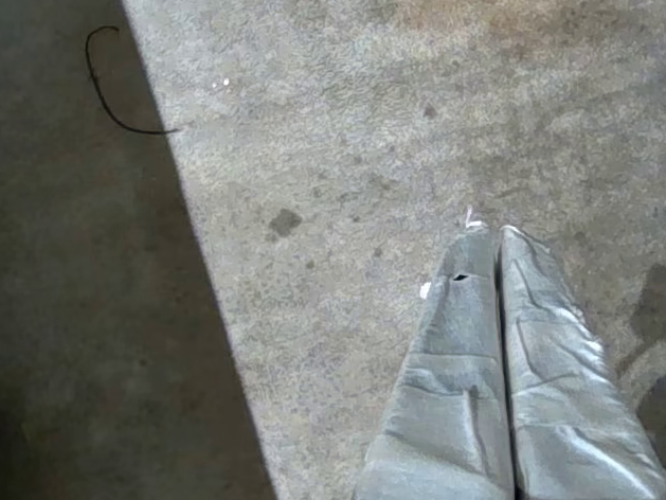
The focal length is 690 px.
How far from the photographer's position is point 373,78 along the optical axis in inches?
20.30

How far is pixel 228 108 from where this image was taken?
1.763 feet

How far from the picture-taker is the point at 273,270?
542mm

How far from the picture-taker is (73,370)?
57.9cm

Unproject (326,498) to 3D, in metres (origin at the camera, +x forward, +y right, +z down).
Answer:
(0.554, -0.004, 0.203)

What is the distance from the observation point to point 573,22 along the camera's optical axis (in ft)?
1.592

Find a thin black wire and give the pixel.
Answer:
[100, 93]

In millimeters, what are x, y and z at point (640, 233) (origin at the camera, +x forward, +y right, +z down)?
(489, 231, -13)

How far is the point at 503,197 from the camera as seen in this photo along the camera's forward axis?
50.6 centimetres

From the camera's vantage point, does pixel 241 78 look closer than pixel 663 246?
No

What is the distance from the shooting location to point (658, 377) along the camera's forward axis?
0.497 meters

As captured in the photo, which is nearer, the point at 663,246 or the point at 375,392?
the point at 663,246

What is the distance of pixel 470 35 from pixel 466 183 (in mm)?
108

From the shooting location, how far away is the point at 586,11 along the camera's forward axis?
0.483 meters

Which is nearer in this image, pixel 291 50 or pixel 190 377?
pixel 291 50

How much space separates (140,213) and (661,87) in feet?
1.327

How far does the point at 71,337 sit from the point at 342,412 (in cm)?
22.5

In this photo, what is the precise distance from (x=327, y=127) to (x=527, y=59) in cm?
15.6
